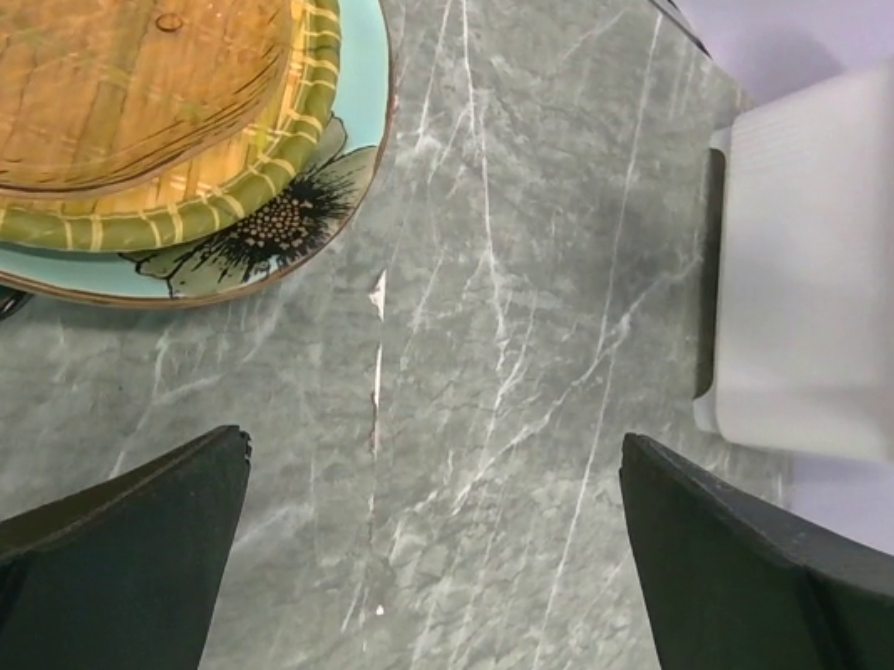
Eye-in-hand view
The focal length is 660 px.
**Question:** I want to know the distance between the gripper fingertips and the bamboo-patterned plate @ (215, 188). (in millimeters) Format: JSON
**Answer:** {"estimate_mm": 117}

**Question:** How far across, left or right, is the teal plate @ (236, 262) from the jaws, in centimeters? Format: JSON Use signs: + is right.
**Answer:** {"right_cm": -7.0}

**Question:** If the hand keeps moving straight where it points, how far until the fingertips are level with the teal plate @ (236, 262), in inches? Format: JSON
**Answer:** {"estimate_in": 3.3}

